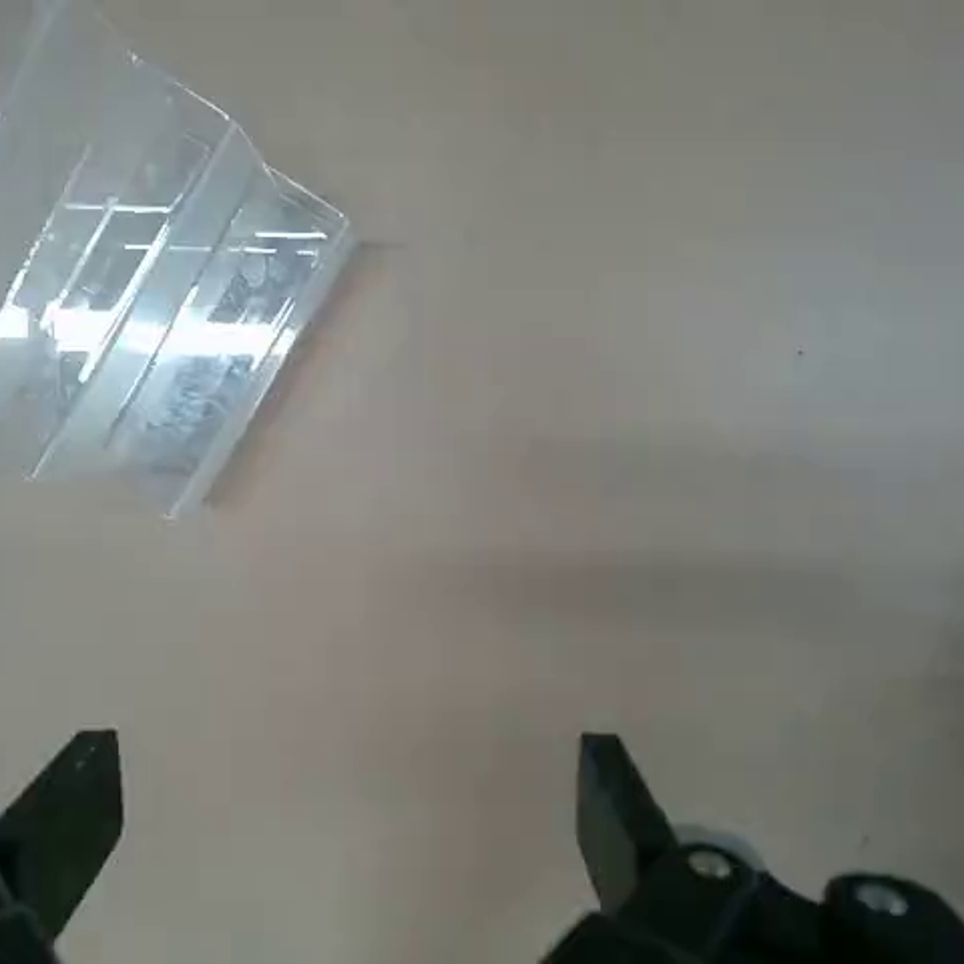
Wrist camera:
Input: Compute the left/right, up/down and forward/back components of the move to the holder located at 69,350, in the hand frame. Answer in metres.
Output: left: 0.191, up: 0.096, forward: 0.316
